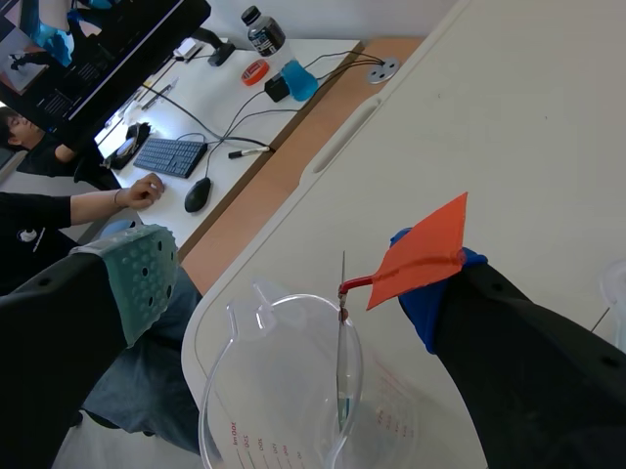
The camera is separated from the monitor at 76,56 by 1035 mm.
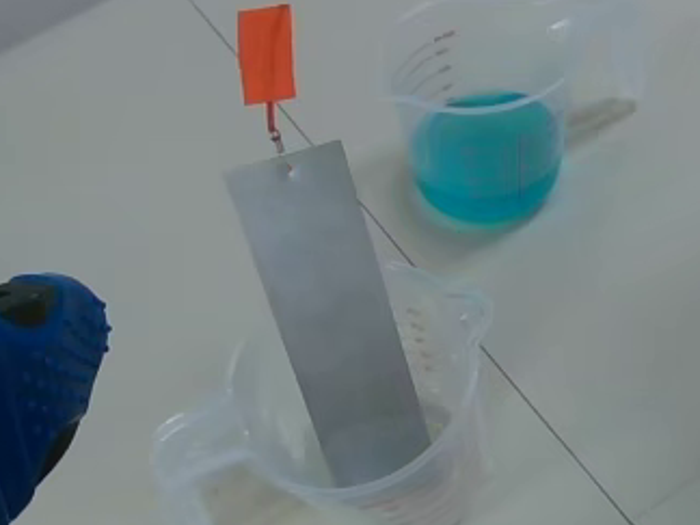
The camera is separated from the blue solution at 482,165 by 420 mm.
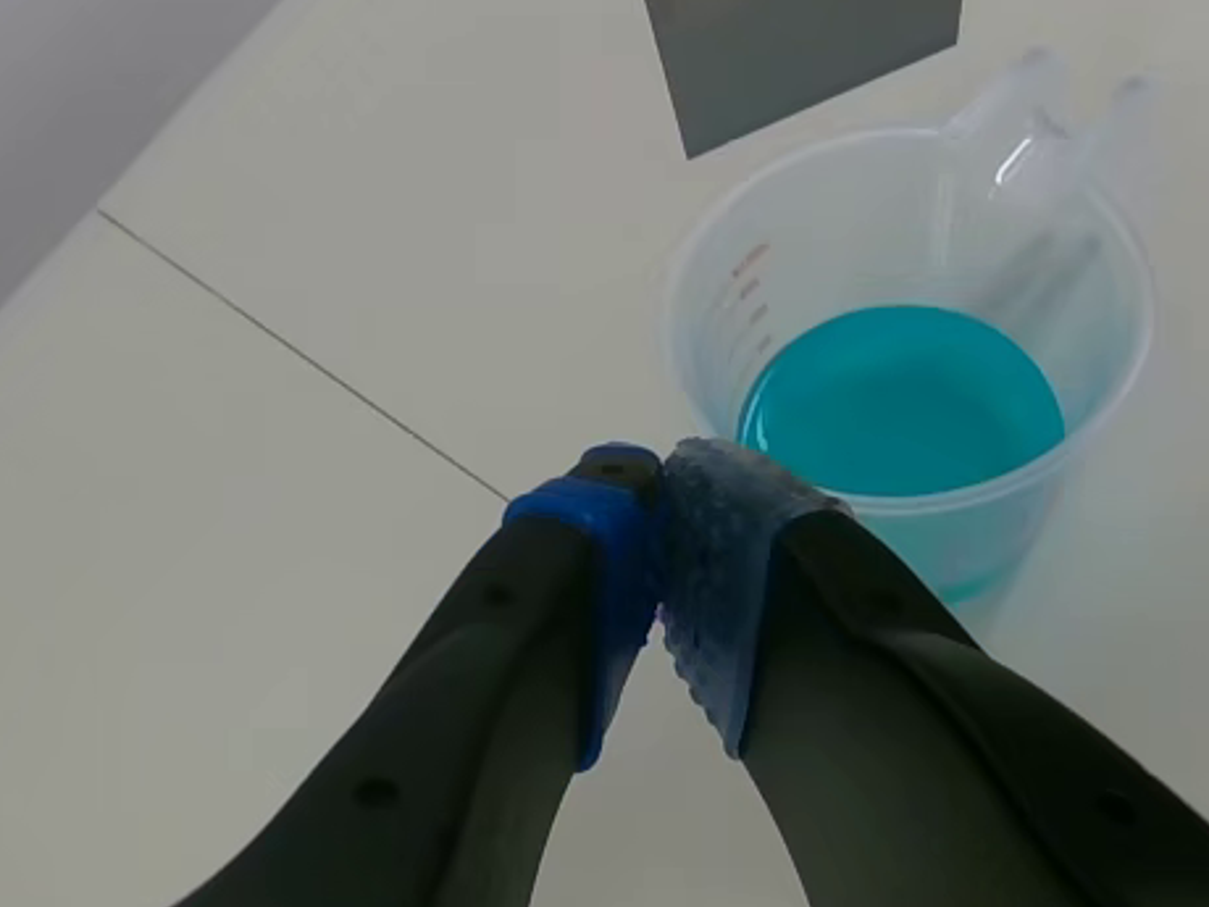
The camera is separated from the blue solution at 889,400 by 271 mm.
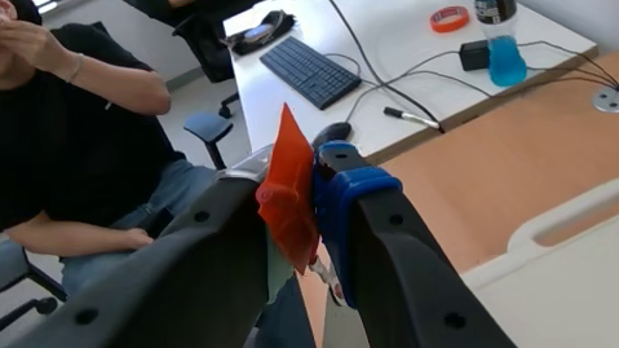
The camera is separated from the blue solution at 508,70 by 936 mm.
